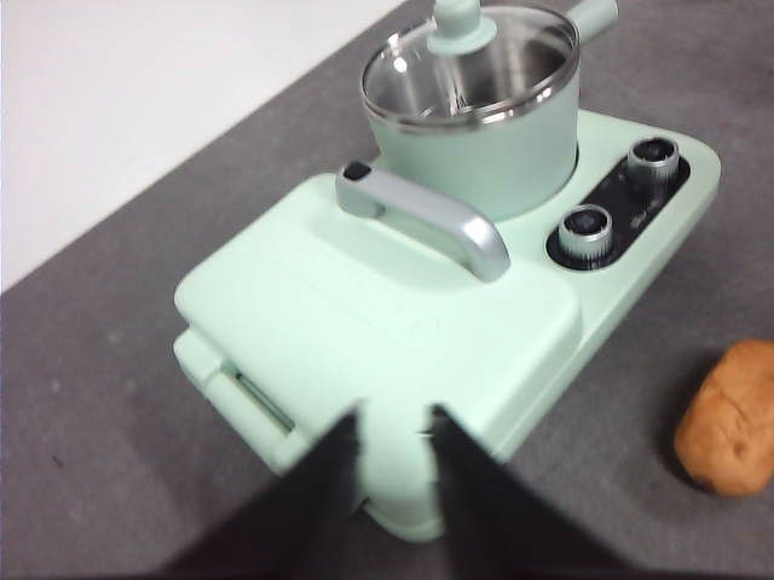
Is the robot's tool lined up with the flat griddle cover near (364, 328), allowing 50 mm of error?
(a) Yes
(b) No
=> b
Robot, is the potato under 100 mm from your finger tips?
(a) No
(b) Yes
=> a
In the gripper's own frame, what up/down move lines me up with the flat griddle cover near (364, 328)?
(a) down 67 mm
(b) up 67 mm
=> a
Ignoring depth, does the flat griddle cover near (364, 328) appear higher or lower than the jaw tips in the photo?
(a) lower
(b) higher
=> b
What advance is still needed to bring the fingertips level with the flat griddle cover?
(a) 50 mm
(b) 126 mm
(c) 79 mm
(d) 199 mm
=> d
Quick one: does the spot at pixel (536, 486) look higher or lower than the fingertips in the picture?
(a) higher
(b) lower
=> b
